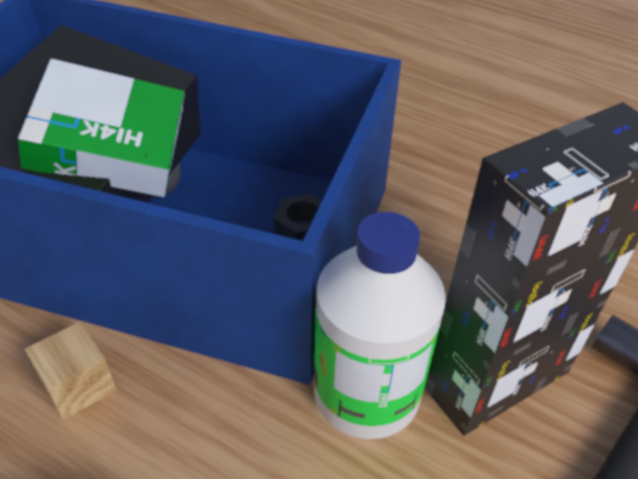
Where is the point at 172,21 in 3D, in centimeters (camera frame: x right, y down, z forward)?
(-10.7, -16.0, 49.7)

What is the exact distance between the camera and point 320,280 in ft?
1.14

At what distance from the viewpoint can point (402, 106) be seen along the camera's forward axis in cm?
63.9

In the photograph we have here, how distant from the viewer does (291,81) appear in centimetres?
49.9

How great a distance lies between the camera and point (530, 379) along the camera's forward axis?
390mm

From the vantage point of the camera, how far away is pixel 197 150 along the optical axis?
57.8cm

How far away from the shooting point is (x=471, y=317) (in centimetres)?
33.7

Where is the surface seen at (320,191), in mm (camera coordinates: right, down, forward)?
(2, -39, 544)

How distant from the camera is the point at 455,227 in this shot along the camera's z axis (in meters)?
0.52

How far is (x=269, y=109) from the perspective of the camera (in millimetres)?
523

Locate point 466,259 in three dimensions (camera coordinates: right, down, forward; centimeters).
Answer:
(7.3, 1.0, 32.2)

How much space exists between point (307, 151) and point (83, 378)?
25.1 centimetres

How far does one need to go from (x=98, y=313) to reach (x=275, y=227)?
14.0 cm

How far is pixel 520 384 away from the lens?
0.39 m
